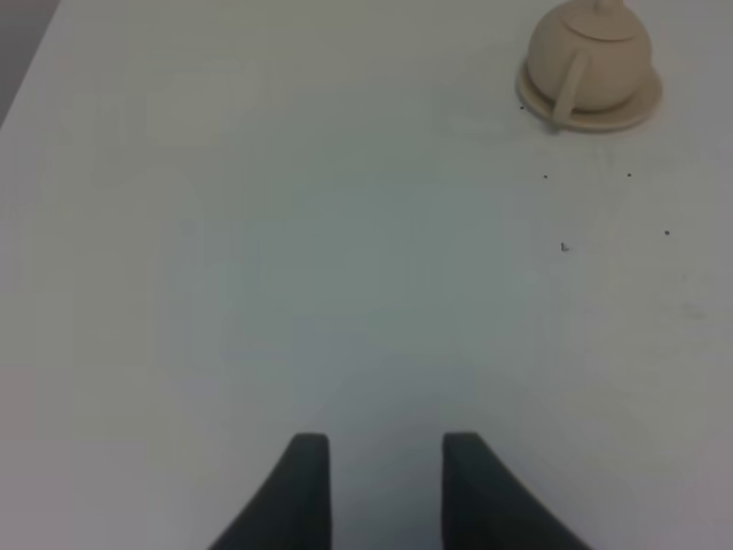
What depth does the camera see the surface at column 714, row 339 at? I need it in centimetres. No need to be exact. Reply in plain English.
The surface at column 714, row 339 has a depth from the camera of 40 cm.
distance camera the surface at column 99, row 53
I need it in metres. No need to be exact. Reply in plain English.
The z-distance from the camera to the surface at column 99, row 53 is 0.59 m.
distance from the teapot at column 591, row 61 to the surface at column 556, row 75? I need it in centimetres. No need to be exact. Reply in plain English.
The distance of the teapot at column 591, row 61 from the surface at column 556, row 75 is about 3 cm.
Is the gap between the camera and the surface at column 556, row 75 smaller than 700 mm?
Yes.
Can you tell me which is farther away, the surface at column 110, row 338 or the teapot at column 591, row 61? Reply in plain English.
Measured from the camera, the farther of the surface at column 110, row 338 and the teapot at column 591, row 61 is the teapot at column 591, row 61.
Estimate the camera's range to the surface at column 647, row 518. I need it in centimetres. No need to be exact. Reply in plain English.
In this image, the depth of the surface at column 647, row 518 is roughly 35 cm.
